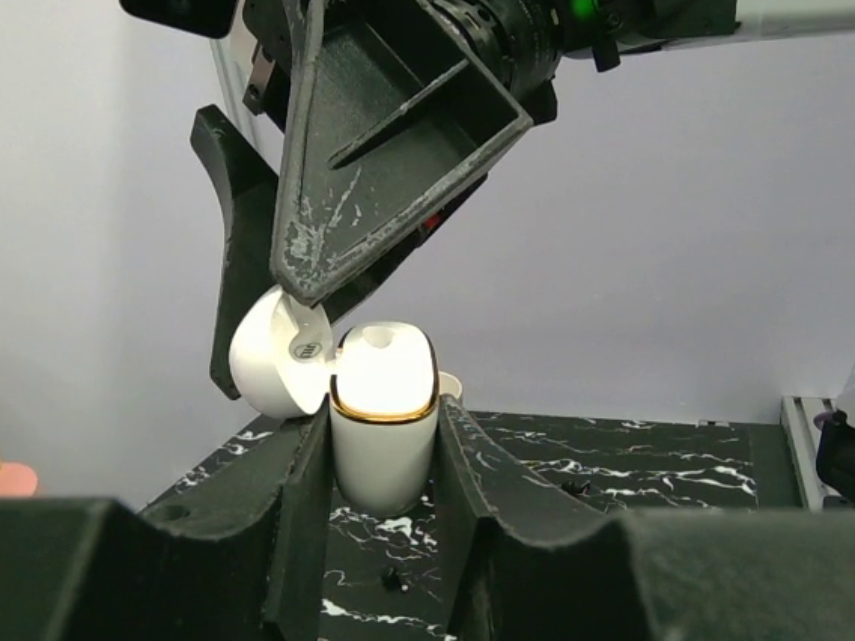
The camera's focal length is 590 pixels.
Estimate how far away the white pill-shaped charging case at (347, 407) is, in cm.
13.0
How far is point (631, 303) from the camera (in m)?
0.777
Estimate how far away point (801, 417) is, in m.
0.696
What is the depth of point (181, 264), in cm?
82.5
